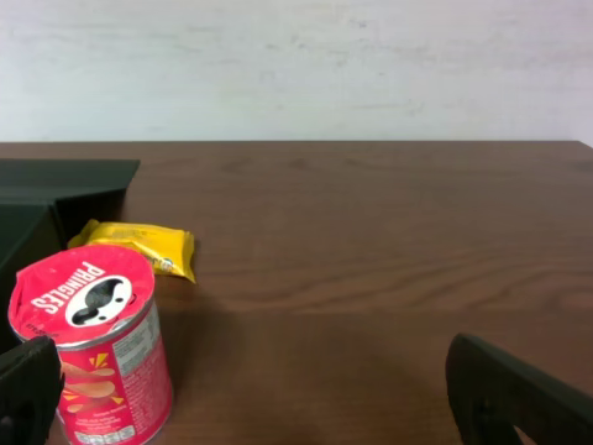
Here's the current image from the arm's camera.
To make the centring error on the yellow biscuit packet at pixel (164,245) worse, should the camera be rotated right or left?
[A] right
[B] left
[A] right
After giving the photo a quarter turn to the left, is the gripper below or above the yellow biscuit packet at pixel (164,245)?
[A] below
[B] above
[B] above
